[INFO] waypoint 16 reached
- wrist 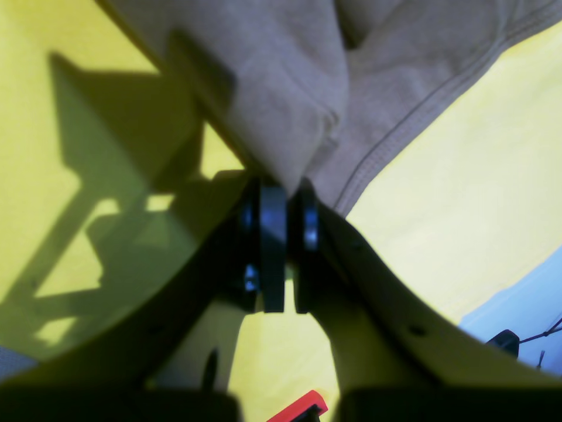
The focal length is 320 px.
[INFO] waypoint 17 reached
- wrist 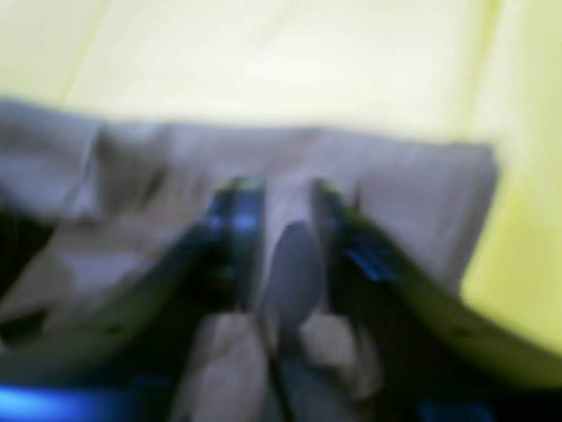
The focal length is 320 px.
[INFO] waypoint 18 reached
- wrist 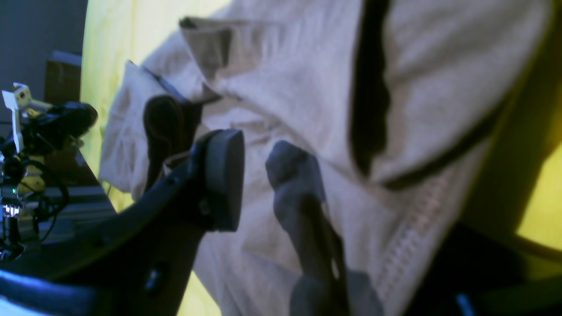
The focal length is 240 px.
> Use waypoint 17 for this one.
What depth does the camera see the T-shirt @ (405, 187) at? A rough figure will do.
15 centimeters
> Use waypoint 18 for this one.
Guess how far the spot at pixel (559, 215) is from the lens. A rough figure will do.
6 centimeters
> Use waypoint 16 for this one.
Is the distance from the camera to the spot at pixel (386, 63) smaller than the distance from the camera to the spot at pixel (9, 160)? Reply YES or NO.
NO
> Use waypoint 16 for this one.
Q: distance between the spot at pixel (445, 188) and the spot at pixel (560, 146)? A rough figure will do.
8 centimeters
